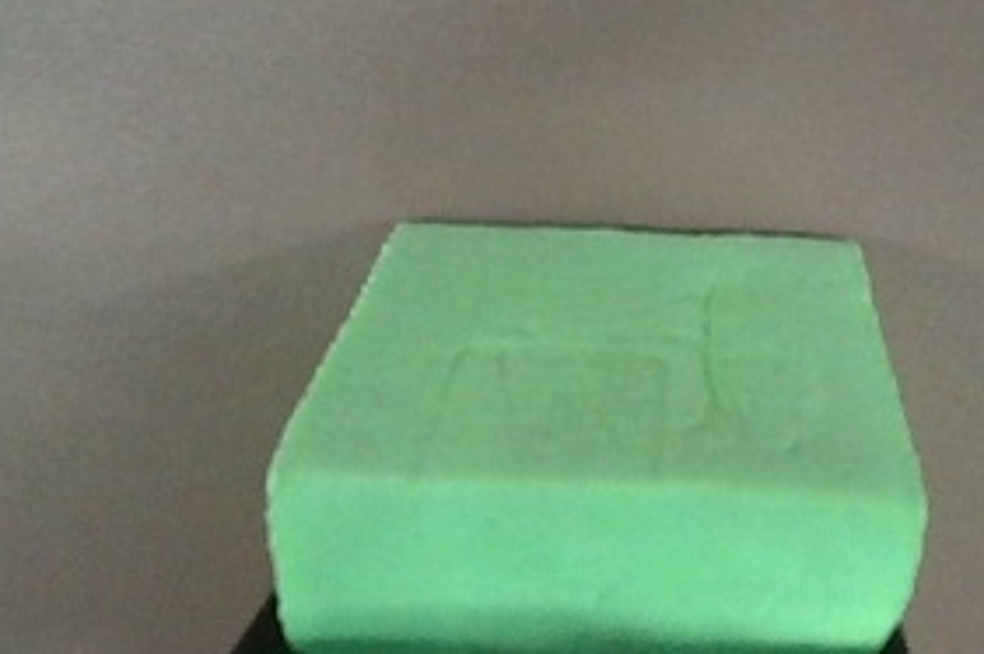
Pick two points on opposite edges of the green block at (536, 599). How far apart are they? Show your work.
True size ≈ 5.7 cm
Endpoints: (281, 599), (905, 599)
Size in the image = 905 − 281 = 624 px
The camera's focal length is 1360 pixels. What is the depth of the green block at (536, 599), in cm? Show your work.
Depth = focal length × true size ÷ size in the image = 1360 × 5.7 ÷ 624 = 12.4 cm
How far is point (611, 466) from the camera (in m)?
0.121
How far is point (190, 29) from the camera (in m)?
0.169
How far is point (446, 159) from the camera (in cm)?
17.4
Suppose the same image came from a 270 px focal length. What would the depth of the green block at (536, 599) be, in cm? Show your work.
Depth = focal length × true size ÷ size in the image = 270 × 5.7 ÷ 624 = 2.5 cm
